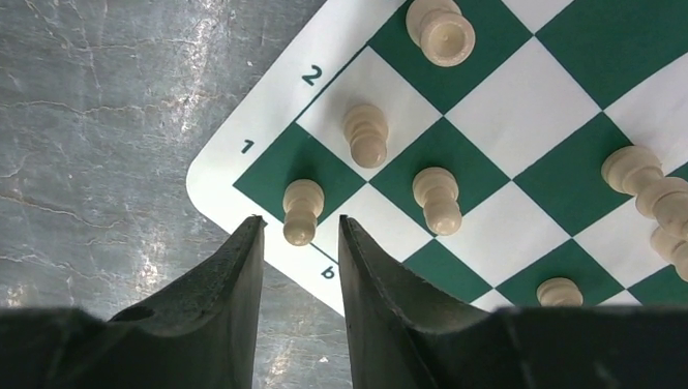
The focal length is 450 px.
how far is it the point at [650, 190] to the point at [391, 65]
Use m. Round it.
0.09 m.
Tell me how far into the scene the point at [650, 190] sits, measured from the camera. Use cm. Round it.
14 cm.
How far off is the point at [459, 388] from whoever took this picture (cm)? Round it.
5 cm.
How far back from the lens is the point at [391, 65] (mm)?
149 mm.
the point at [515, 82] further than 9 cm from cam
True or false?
True.
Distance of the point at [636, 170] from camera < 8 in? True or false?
True.
